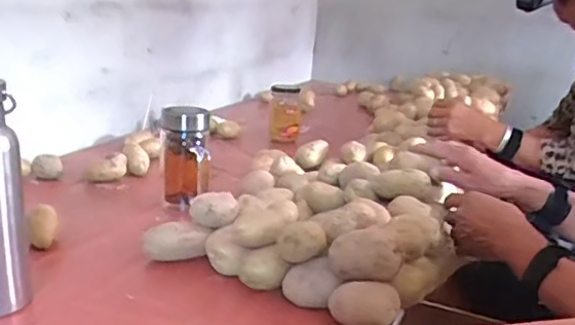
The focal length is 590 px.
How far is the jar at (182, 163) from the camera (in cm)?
91.0
